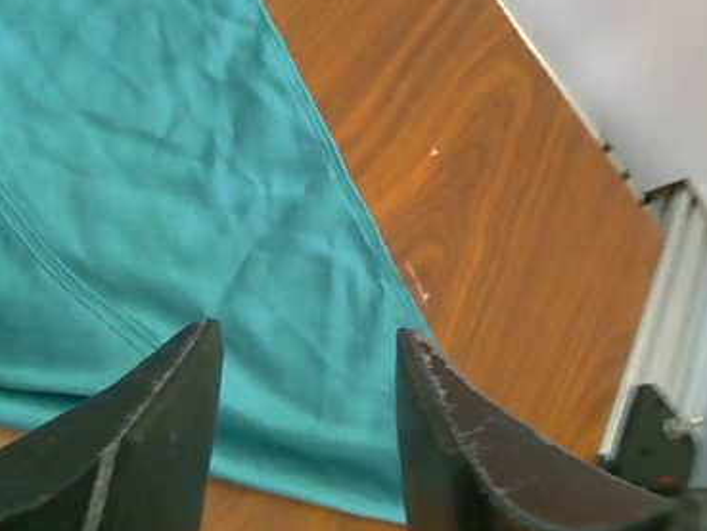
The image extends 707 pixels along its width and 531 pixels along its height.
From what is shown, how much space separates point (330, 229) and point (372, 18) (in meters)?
0.141

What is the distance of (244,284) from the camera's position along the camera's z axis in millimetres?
336

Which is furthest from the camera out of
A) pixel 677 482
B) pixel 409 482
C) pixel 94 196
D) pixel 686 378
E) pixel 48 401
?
pixel 686 378

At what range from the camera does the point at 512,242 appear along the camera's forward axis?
0.463m

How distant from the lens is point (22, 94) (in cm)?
29.0

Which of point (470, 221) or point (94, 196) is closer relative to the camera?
point (94, 196)

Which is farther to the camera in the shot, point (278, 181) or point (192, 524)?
point (278, 181)

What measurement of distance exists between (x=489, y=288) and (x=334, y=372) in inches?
5.02

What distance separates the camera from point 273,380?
0.333m

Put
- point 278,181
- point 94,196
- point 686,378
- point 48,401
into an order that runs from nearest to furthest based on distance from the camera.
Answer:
point 48,401 → point 94,196 → point 278,181 → point 686,378

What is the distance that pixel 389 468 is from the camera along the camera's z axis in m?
0.360

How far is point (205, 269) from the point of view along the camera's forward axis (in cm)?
32.5

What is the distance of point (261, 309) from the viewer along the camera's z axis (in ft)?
1.109

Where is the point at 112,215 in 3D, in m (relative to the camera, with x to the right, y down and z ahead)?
(-0.099, -0.020, 0.303)

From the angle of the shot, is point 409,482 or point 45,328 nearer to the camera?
point 409,482

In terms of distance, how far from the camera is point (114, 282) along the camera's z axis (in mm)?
297

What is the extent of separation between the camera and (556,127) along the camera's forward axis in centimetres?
52.4

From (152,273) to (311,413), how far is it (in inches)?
3.77

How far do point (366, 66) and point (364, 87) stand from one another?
0.046 ft

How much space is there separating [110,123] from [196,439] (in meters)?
0.222

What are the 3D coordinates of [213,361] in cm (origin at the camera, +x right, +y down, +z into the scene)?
(-2.5, 1.7, 13.6)

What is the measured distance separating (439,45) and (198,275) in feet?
0.766

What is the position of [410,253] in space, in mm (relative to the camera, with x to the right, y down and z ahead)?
(31, -7, 406)
